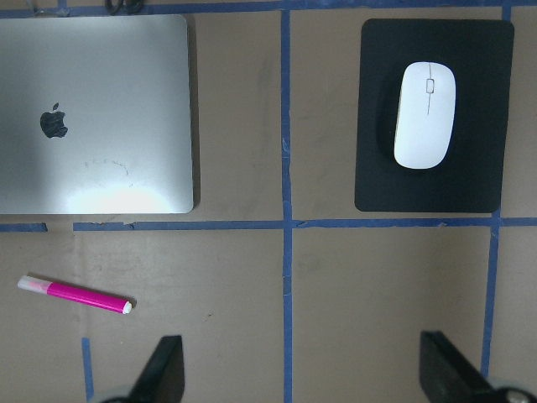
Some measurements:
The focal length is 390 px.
fingertips to the white mouse @ (425, 113) along approach axis: 26.3 centimetres
alignment offset from the gripper axis to the white mouse @ (425, 113): right by 15.0 centimetres; up by 12.1 centimetres
